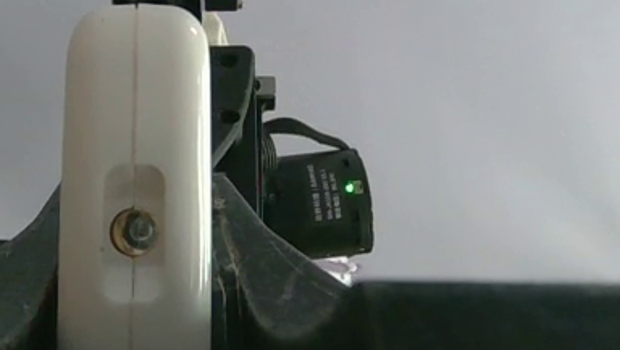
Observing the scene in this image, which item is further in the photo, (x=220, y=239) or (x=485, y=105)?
(x=485, y=105)

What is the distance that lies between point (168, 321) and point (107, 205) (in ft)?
0.046

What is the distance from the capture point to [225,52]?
288mm

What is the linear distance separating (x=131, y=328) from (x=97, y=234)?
0.011 metres

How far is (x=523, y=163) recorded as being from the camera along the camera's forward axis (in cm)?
96.4

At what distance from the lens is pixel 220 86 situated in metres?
0.279

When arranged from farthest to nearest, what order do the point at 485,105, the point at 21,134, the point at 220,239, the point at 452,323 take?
the point at 485,105 > the point at 21,134 > the point at 220,239 > the point at 452,323

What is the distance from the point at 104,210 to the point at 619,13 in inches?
38.29

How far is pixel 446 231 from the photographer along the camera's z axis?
96.5cm

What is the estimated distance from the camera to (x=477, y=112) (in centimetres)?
93.1

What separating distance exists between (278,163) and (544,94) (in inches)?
25.80

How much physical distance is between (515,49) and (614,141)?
0.182 metres

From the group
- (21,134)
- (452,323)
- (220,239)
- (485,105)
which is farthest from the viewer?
(485,105)

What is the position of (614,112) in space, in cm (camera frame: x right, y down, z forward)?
(37.6, -8.5, 97.2)

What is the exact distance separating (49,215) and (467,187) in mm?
884

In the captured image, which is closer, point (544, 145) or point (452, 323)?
point (452, 323)

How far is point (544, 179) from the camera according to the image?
976 millimetres

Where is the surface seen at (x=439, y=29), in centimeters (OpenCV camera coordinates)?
(15.5, -18.1, 89.1)

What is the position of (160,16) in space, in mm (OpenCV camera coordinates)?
(-18, -19, 80)

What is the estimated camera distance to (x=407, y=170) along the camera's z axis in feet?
3.056

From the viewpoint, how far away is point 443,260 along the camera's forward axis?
97.5 cm

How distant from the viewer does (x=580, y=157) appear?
3.209 ft
